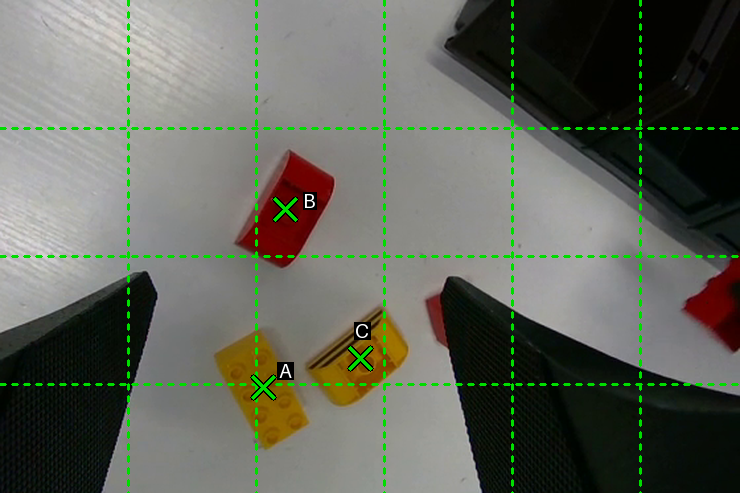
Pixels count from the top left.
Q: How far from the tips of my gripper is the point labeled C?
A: Roughly 18.3 centimeters
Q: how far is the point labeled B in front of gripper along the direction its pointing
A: Roughly 11.0 centimeters
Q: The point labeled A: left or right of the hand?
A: Left
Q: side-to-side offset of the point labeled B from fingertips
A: 1.2 centimeters to the left
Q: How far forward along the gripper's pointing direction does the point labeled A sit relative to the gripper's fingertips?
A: Roughly 3.6 centimeters
